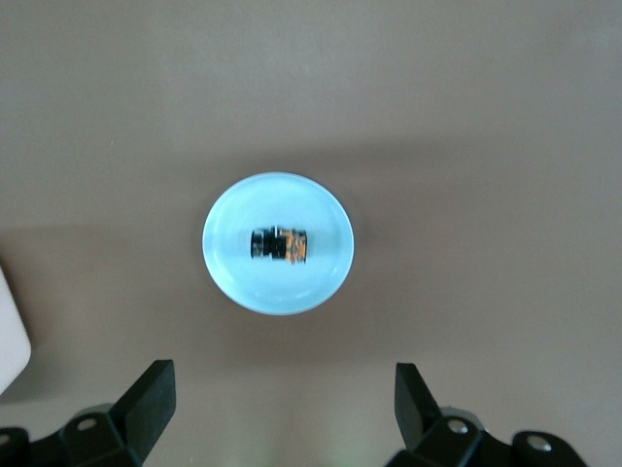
[request] Nearer to camera: the spot at pixel (599, 443), or the spot at pixel (501, 36)? Reply in plain English.
[reply] In the comparison between the spot at pixel (599, 443) and the spot at pixel (501, 36), the closer to the camera is the spot at pixel (501, 36).
[request] depth from camera for the spot at pixel (362, 19)
Round it. Reply in plain English.
[reply] The distance between the lens and the spot at pixel (362, 19) is 16 inches.
[request] How far off is the spot at pixel (380, 297) from whoever took this picture? Round it. Reply in plain English.
[reply] Measured from the camera, the spot at pixel (380, 297) is 20 inches away.
[request] distance from camera to the spot at pixel (421, 137)? Round it. Reply in plain English.
[reply] The depth of the spot at pixel (421, 137) is 17 inches.
[request] Say whether the spot at pixel (266, 431) sits closer to the lens than the spot at pixel (474, 28) does.
[reply] no
[request] Based on this photo, what's the distance between the spot at pixel (599, 443) and the spot at pixel (421, 137)? Round it. Reply in plain English.
[reply] In the real scene, the spot at pixel (599, 443) and the spot at pixel (421, 137) are separated by 23 inches, point to point.
